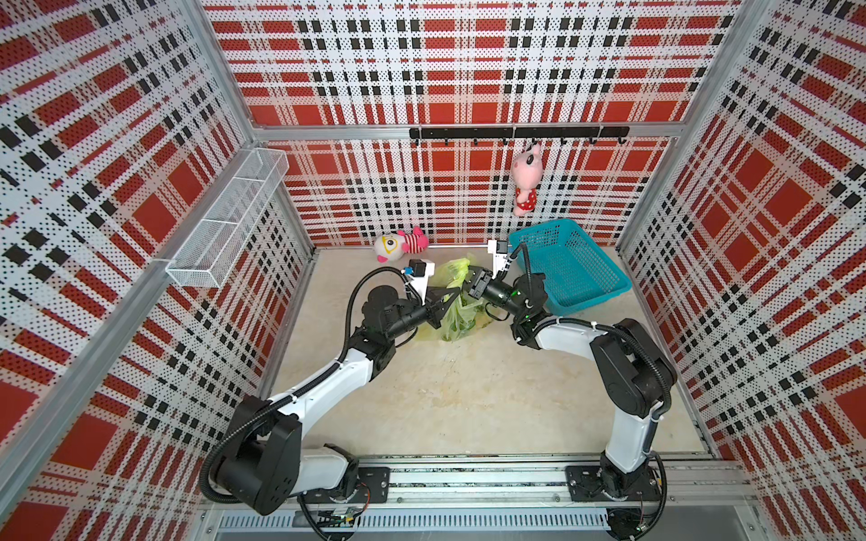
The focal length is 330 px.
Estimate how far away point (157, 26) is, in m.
0.647
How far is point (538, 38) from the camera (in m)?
0.764
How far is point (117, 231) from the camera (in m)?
0.563
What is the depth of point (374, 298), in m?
0.617
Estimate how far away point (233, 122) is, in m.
0.865
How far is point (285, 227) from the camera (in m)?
1.126
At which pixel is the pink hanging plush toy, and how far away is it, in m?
(526, 168), 0.923 m
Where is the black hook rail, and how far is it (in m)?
(561, 133), 0.894 m
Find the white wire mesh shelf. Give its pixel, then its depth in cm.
(205, 260), 69.5 cm
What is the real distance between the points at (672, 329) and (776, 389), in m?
0.334
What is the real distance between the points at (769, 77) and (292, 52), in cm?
105.2
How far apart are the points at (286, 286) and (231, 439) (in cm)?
80.0
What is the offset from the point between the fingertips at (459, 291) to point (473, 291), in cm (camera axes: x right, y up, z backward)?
3.1, 0.0, 1.8
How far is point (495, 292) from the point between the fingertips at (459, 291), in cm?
8.2
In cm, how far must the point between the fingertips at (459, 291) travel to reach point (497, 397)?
33.4
